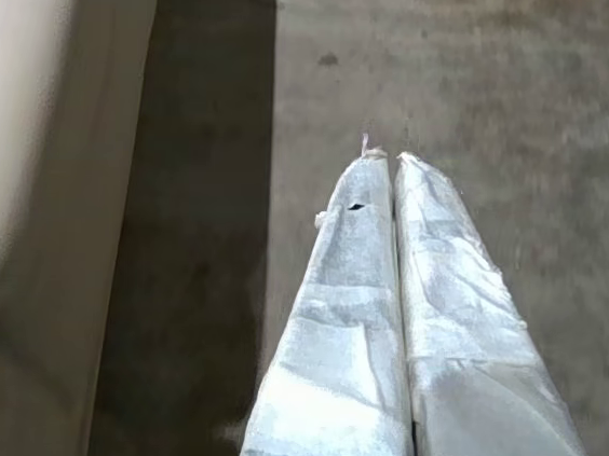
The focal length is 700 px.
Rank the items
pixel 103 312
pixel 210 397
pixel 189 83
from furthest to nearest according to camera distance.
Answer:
pixel 189 83 > pixel 210 397 > pixel 103 312

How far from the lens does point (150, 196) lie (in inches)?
30.66

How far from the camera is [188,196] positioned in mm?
782

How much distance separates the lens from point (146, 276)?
737mm

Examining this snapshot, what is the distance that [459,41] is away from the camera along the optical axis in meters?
0.904

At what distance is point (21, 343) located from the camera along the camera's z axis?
369 mm

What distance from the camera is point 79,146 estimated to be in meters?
0.417

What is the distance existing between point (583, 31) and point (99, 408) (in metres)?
0.763

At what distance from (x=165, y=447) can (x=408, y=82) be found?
513 mm

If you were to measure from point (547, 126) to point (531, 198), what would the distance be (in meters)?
0.109

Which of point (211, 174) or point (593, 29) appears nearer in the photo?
point (211, 174)

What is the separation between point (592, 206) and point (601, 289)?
0.104m

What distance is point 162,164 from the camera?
0.798 meters

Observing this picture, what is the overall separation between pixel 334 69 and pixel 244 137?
151 millimetres

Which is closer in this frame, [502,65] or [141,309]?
[141,309]

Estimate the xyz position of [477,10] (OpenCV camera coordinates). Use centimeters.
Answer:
(23.3, -29.5, 93.2)

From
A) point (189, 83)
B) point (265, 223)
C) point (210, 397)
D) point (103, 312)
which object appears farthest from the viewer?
point (189, 83)

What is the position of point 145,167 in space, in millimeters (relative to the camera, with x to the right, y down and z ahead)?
(-180, -68, 791)

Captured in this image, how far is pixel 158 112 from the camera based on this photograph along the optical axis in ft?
2.713

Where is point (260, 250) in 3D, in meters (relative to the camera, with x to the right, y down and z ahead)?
(-0.048, 0.025, 0.758)

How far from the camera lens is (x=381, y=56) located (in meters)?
0.886

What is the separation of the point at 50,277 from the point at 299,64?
557mm
